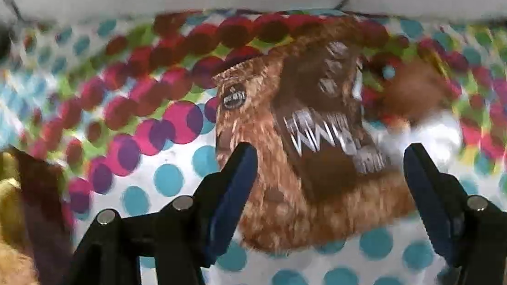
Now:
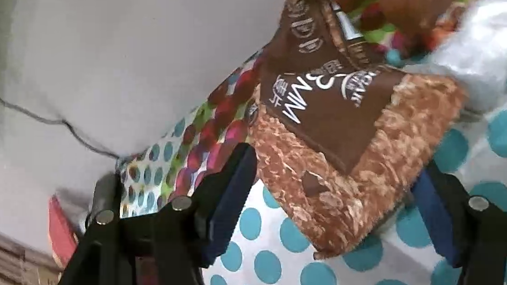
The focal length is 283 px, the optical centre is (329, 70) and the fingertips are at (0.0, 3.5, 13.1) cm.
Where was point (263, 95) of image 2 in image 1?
[276, 109]
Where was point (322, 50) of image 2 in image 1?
[335, 97]
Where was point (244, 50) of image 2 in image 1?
[215, 0]
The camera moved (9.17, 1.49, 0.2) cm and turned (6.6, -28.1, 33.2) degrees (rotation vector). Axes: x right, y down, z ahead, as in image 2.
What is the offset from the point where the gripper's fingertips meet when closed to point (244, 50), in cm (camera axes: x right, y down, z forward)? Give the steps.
Match in image 1: (215, 0)
Lens distortion: significant, but it mostly cancels in the depth
Corrected for the turn = (215, 0) rotated by (-6.6, 28.1, -33.2) degrees = (344, 66)
Disparity in x = 344 − 244 = 100 px
Pixels from centre = 344 − 329 = 15 px
Depth = (focal length × move right − pixels from centre × move ahead) ÷ disparity = (283 × 9.17 − 15 × 0.2) ÷ 100 = (2595.11 − 3) ÷ 100 = 2592.11 ÷ 100 = 25.9 cm
Right of the camera ≈ -8.1 cm
Down from the camera ≈ -1.9 cm
From the fingertips = (right, down, depth) − fingertips = (-8.1, -1.9, 25.9) − (0.0, 3.5, 13.1) = (-8.1, -5.4, 12.8) cm
If I closed now, would that point be between the fingertips? no
